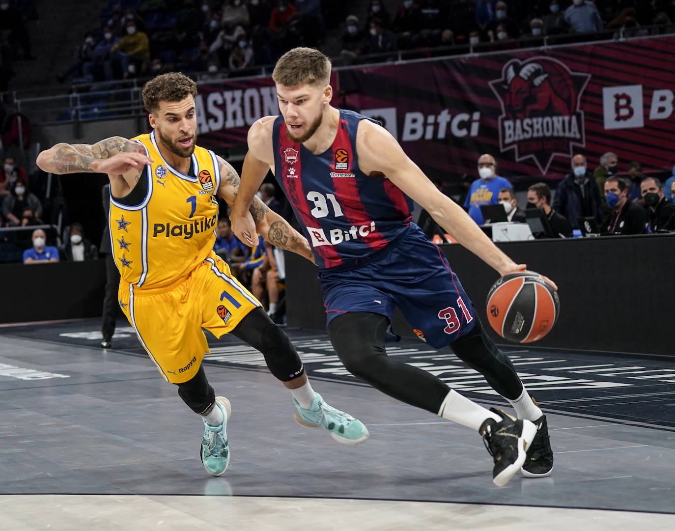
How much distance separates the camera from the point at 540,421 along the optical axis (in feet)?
14.7

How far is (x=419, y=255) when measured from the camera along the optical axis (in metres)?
4.31

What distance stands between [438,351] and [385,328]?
5862 millimetres

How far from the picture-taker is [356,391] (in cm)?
756

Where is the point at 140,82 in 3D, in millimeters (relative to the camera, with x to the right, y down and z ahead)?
(-3811, -3550, 18719)

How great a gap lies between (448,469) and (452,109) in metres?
10.8

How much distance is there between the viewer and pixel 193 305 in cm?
468

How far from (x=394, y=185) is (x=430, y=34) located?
12963 mm

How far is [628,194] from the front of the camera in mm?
11805

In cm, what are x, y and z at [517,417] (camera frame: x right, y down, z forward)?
(92, 78, 494)

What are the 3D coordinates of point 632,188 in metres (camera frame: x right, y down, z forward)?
(3.86, -1.01, 12.66)

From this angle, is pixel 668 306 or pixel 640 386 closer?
pixel 640 386

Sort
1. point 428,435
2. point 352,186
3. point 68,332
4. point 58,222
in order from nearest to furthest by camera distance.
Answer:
1. point 352,186
2. point 428,435
3. point 68,332
4. point 58,222

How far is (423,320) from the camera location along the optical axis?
13.9ft

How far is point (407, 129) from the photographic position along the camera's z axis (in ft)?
49.8

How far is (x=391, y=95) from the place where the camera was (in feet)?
50.4

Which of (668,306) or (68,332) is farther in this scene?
(68,332)

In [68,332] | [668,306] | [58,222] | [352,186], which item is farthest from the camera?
[58,222]

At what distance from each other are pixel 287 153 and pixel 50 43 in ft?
69.7

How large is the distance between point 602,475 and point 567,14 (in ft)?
40.0

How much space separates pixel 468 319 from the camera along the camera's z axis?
4266mm

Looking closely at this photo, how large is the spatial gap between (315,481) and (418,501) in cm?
63

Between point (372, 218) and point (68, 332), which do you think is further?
point (68, 332)
